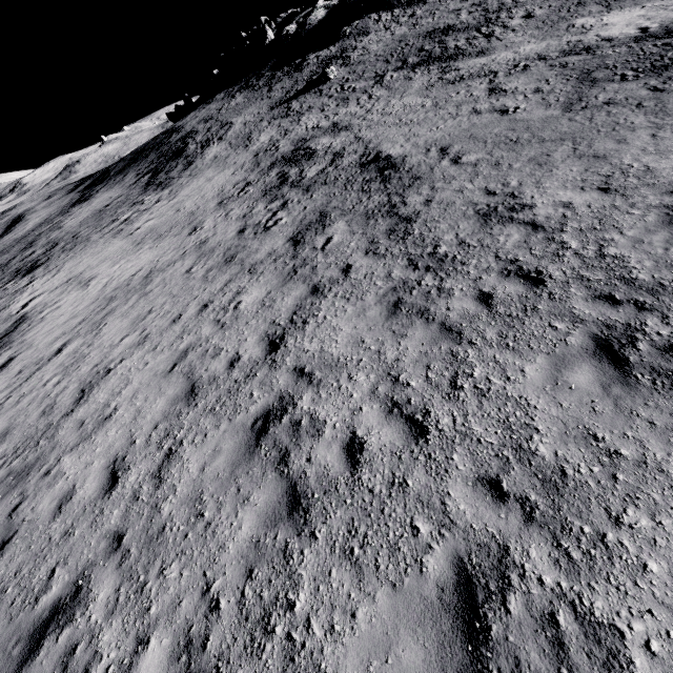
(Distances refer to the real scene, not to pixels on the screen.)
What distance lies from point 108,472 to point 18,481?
263 cm

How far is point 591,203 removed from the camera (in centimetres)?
826

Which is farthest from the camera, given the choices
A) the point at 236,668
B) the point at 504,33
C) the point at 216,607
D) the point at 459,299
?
the point at 504,33

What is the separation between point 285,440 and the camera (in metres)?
5.87

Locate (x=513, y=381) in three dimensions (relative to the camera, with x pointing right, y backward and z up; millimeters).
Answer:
(2789, -5297, -703)

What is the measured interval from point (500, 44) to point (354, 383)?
3115 centimetres

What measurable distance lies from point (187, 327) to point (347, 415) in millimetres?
6684

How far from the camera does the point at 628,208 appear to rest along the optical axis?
7.63m

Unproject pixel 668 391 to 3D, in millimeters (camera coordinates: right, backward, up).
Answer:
(4379, -4441, -729)

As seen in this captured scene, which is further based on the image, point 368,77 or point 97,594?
point 368,77

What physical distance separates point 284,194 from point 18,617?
57.6 ft

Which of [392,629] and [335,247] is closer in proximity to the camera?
[392,629]

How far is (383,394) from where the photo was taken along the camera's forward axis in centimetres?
592

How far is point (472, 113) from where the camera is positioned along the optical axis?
55.0 ft

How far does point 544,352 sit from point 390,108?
23.7 m

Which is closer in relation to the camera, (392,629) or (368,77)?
(392,629)

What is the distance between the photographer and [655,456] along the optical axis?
395 centimetres

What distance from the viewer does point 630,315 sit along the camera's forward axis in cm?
550

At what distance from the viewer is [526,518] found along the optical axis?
390 cm

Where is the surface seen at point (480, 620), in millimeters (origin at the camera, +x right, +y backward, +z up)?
(1445, -3387, -2863)

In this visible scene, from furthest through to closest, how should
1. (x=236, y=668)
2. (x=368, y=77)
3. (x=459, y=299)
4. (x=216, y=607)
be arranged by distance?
1. (x=368, y=77)
2. (x=459, y=299)
3. (x=216, y=607)
4. (x=236, y=668)

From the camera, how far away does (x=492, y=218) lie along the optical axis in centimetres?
927

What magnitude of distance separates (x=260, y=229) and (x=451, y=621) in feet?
47.7
